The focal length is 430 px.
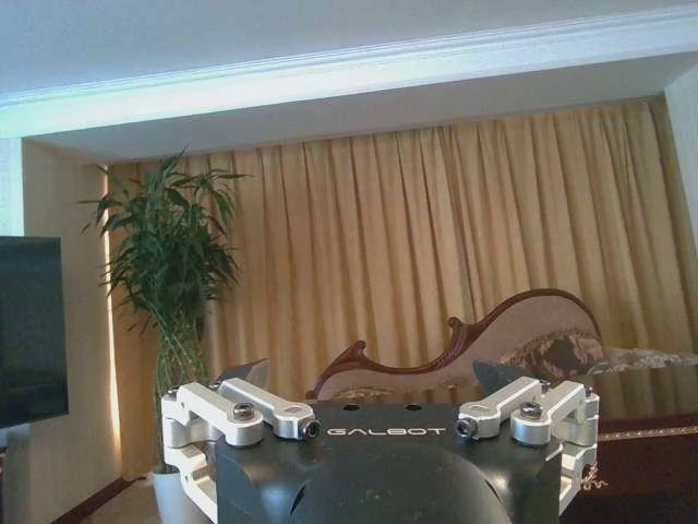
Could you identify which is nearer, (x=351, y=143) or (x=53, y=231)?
(x=53, y=231)

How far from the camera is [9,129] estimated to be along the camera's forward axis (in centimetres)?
244.0

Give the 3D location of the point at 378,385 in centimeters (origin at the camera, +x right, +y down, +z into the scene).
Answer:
(15.2, 65.0, 236.1)

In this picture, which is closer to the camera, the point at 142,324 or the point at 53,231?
the point at 53,231

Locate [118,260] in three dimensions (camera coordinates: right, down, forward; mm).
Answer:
(-1246, -39, 2280)

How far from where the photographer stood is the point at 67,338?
2637 millimetres

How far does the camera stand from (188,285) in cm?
233.1

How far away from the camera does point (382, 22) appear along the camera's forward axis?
7.030ft

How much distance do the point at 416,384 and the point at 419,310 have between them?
0.77 metres

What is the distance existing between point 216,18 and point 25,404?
80.89 inches

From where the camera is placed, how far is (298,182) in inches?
124.10

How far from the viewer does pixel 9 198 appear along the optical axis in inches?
94.42

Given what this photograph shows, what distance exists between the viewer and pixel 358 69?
237.5 centimetres

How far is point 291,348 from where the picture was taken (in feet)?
9.98

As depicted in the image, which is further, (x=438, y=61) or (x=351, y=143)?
(x=351, y=143)

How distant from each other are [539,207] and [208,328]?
2.52 metres

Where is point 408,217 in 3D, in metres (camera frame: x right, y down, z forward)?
(0.409, -0.357, 3.083)

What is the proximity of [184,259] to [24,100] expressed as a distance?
1.32 m

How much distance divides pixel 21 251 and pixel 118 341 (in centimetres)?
110.1

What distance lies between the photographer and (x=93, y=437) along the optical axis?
2.77 metres

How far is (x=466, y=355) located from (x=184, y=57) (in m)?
2.22
